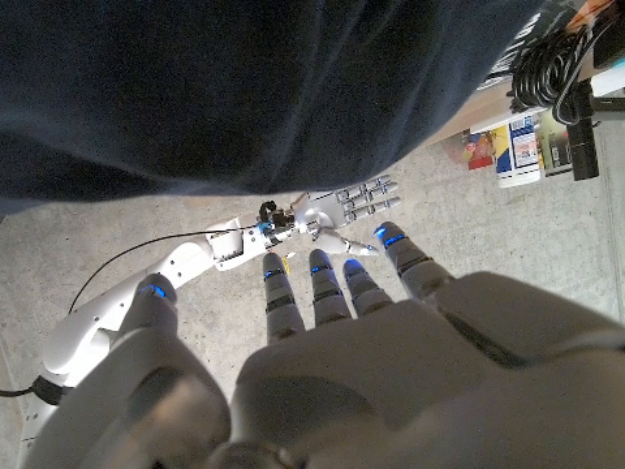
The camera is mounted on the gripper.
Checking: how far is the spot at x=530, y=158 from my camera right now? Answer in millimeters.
Around 990 millimeters.
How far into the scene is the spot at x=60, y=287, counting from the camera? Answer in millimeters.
Around 812 millimeters.
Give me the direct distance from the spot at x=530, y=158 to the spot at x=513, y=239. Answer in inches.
Around 15.1 inches.
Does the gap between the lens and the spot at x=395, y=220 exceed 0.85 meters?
Yes.
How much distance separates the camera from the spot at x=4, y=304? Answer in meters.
Around 0.764 meters.
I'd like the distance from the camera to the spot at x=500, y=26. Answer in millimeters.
Around 115 millimeters.
